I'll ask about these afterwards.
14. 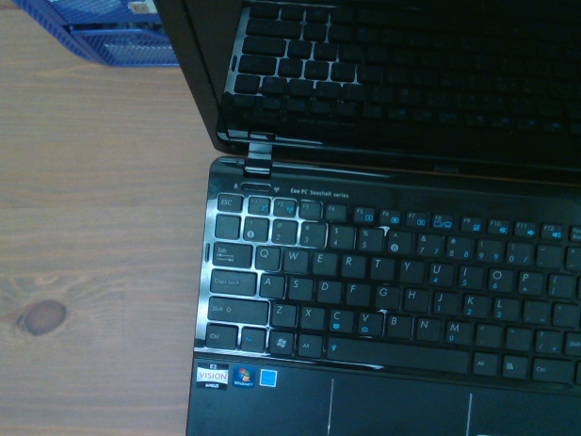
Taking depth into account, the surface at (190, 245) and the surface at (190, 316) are 4.0 cm apart.
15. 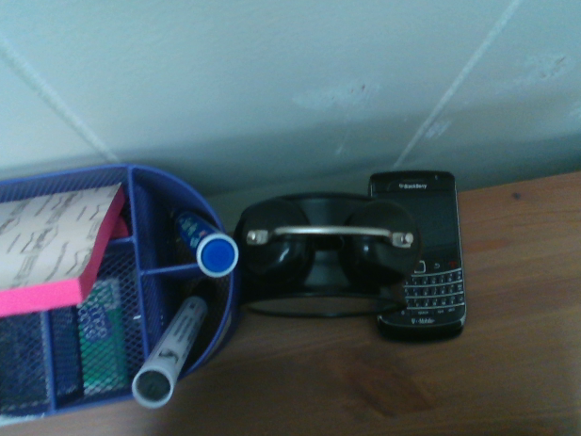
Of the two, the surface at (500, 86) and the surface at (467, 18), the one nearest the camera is the surface at (467, 18).
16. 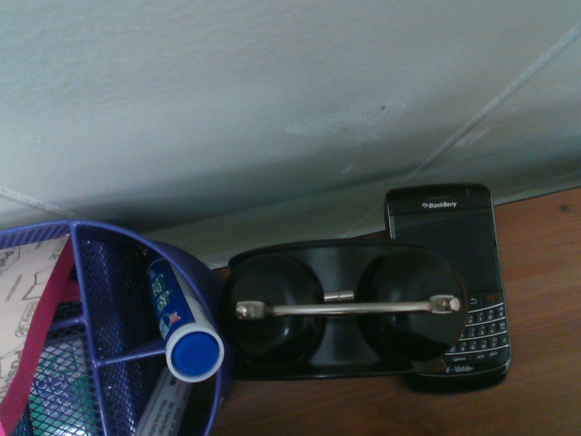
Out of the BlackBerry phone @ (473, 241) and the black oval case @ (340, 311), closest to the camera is the black oval case.
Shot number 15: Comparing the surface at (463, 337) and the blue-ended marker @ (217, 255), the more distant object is the surface at (463, 337).
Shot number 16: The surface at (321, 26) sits 12.2 cm from the camera.
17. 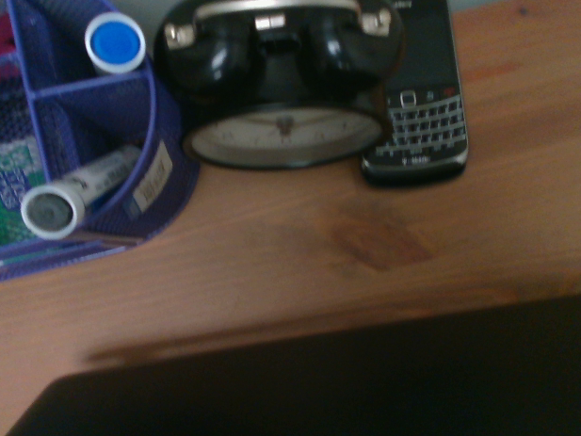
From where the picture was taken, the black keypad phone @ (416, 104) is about 29.7 cm away.
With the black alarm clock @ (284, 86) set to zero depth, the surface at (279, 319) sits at 9.0 cm.
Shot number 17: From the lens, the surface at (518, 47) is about 31.3 cm away.
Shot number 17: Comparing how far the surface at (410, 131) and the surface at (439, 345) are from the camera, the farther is the surface at (410, 131).
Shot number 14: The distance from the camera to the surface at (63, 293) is 32.8 cm.
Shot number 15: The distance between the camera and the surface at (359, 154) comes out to 36.9 cm.
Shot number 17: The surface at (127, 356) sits 29.8 cm from the camera.
